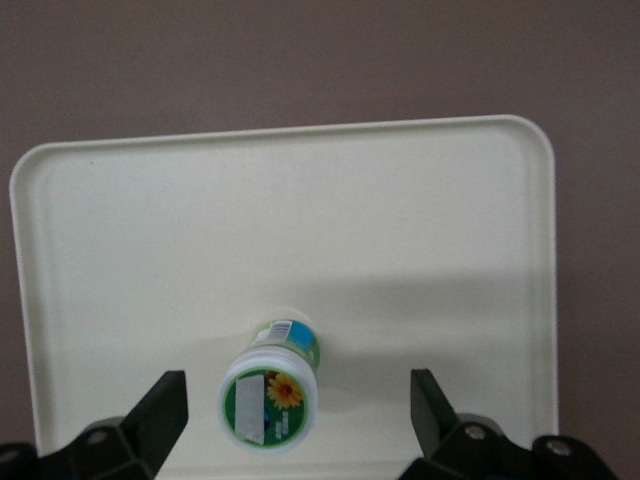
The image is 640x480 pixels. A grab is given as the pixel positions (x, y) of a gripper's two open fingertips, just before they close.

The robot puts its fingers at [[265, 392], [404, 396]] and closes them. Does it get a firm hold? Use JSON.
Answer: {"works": false, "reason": "finger_hits_object"}

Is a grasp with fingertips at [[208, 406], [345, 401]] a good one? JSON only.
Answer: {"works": true}

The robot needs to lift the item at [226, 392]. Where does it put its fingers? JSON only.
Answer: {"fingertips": [[216, 359], [334, 403]]}

